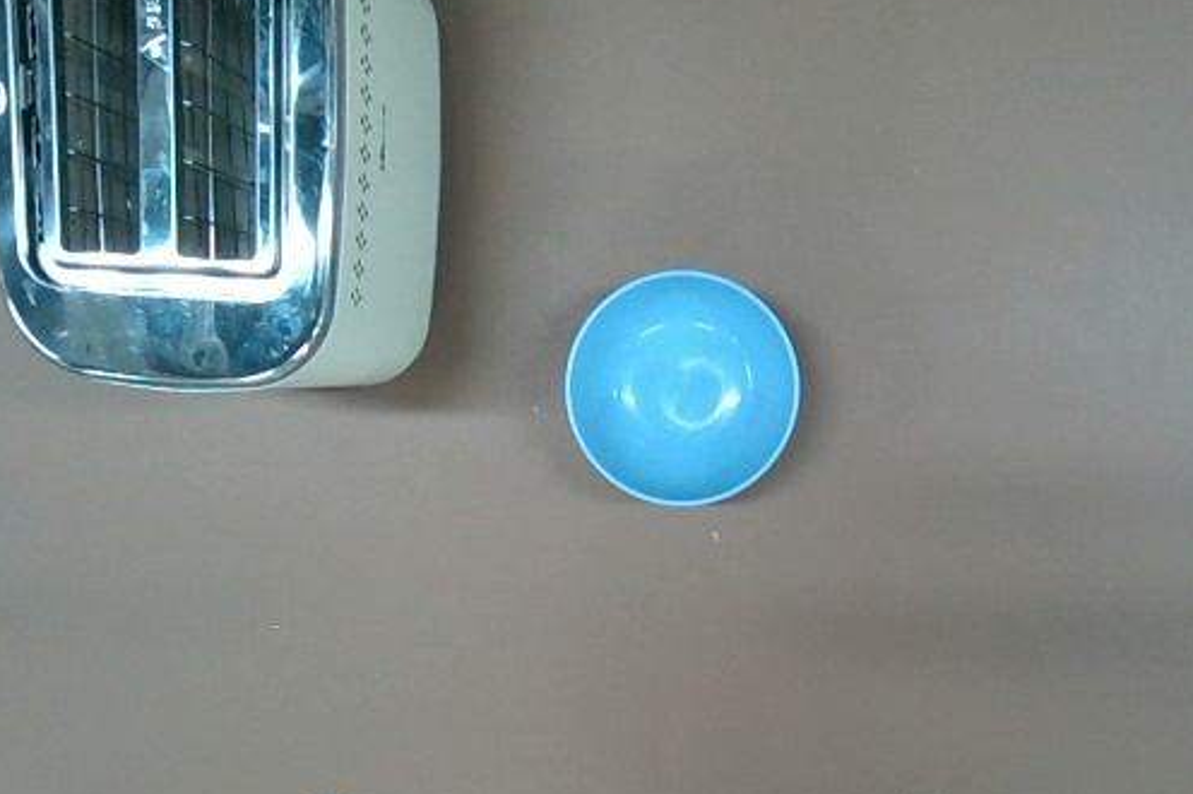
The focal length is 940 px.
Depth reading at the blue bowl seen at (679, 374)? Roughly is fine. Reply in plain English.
About 573 mm.
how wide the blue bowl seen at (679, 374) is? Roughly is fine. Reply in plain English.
Maybe 137 mm.
